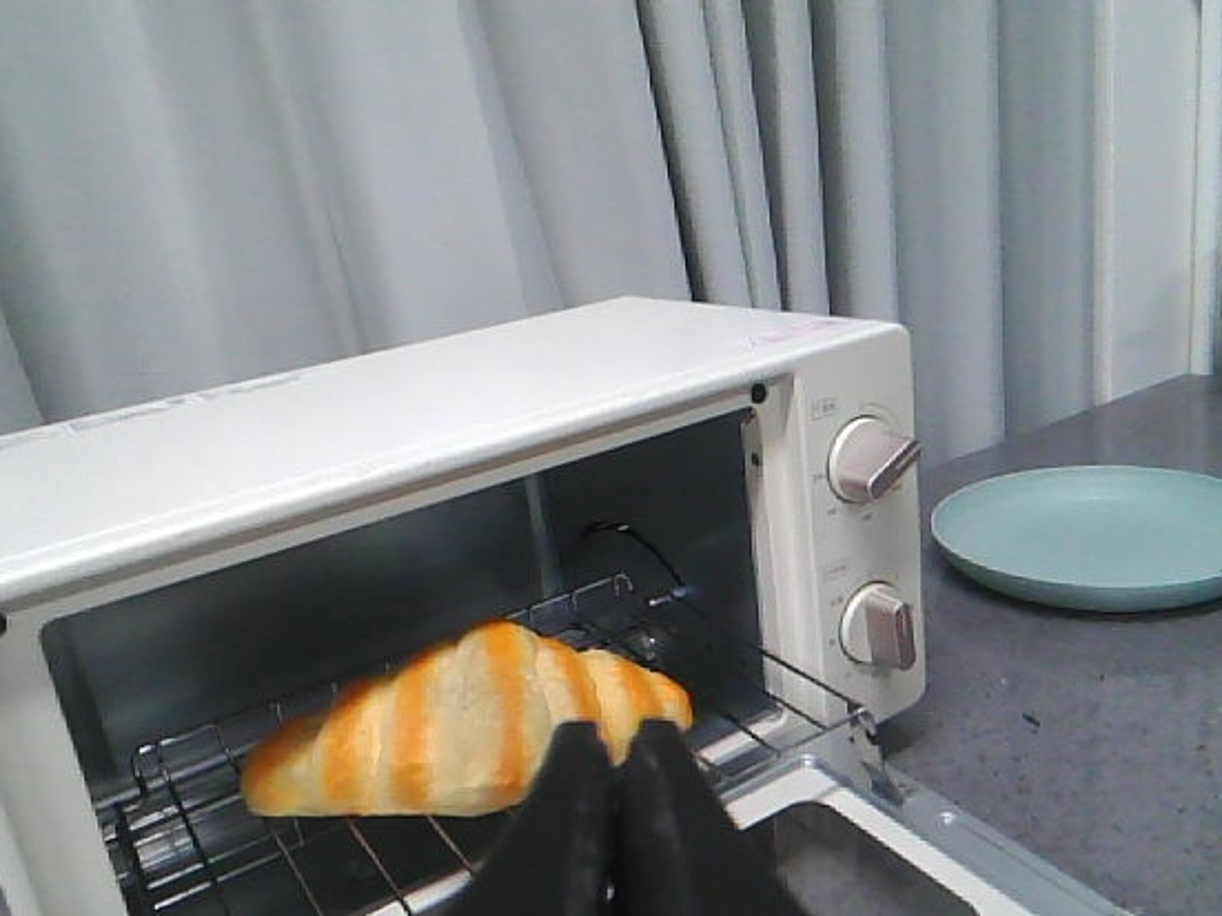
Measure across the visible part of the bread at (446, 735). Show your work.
True size ≈ 13.8 cm
Endpoints: (258, 813), (627, 661)
Size in the image = √((627 − 258)² + (813 − 661)²) = 399 px
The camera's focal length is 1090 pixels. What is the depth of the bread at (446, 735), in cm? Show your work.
Distance = focal length × true size ÷ size in the image = 1090 × 13.8 ÷ 399 = 37.7 cm
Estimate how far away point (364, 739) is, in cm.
36.7
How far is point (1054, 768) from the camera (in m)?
0.48
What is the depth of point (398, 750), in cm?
36.0
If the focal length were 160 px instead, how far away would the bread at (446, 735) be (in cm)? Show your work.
Distance = focal length × true size ÷ size in the image = 160 × 13.8 ÷ 399 = 5.5 cm
